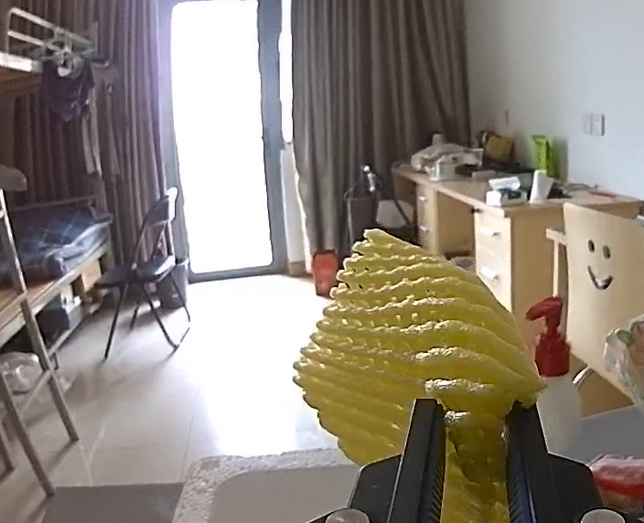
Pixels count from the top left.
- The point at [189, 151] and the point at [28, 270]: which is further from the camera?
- the point at [189, 151]
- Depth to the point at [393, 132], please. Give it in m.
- 3.76 meters
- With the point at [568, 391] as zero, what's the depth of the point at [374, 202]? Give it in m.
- 2.99 meters
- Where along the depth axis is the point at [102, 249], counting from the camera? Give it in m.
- 3.43 meters
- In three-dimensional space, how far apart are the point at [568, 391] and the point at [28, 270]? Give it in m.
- 2.97 meters
